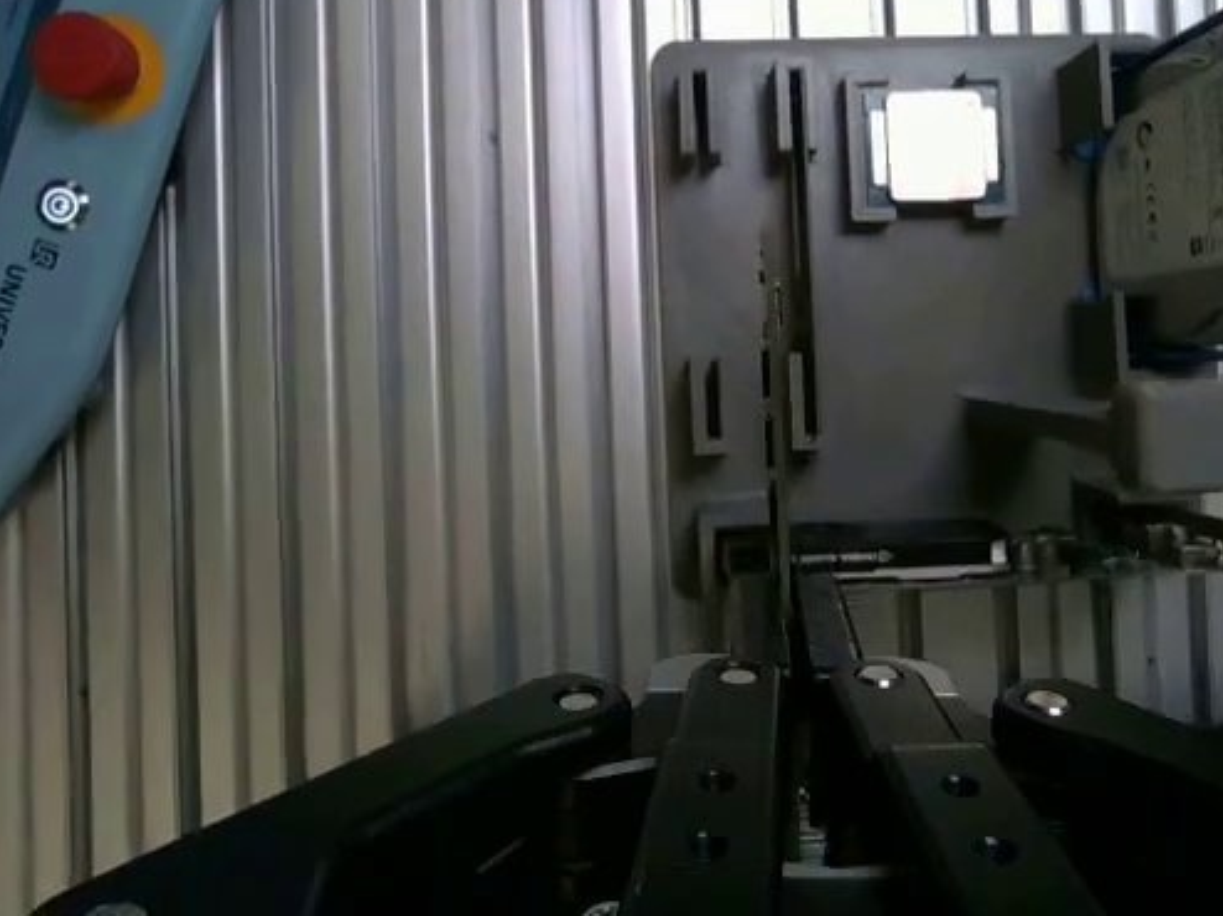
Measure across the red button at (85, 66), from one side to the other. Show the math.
Real size ~ 2.8 cm
Edge pixels: (85, 13), (85, 100)
Size in the image = 100 - 13 = 87 px
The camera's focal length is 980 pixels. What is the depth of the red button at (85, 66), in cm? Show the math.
Depth = focal length * real size / size in the image = 980 * 2.8 / 87 = 31.5 cm
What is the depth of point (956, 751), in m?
0.090
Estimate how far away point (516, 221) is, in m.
0.381
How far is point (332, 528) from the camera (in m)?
0.373
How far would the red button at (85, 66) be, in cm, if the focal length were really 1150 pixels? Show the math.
Depth = focal length * real size / size in the image = 1150 * 2.8 / 87 = 37.0 cm
